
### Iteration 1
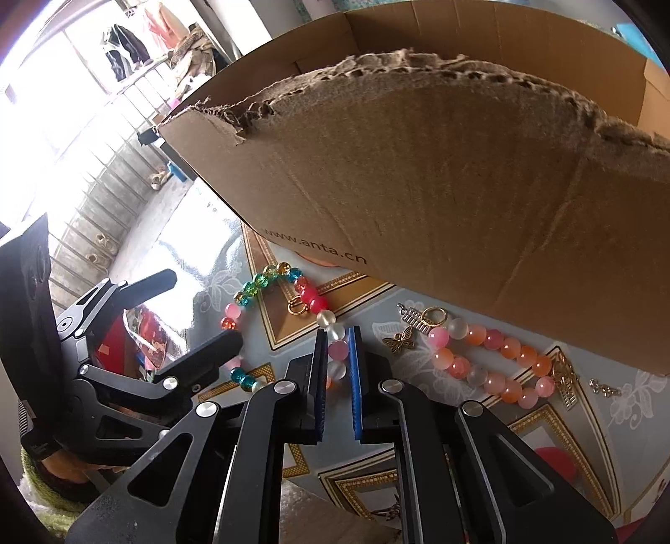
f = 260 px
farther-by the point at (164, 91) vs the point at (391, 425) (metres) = 1.47
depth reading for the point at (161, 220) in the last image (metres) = 1.39

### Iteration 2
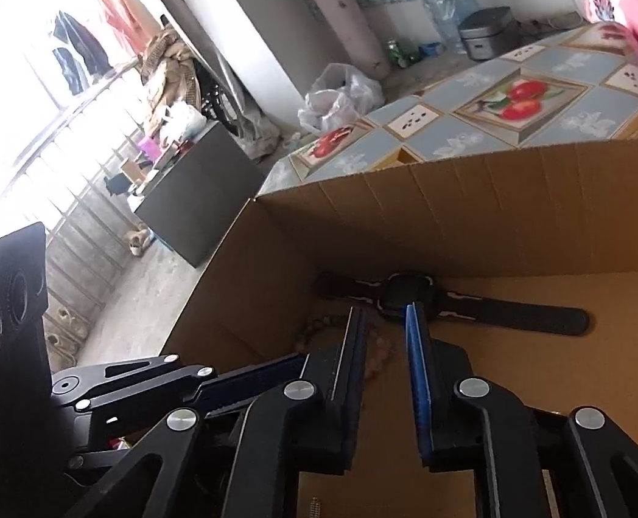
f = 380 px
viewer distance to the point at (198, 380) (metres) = 0.16
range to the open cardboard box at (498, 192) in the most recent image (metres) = 0.19
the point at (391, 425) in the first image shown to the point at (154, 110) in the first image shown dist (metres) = 2.84
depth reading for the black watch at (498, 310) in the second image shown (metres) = 0.23
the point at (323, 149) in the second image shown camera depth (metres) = 0.54
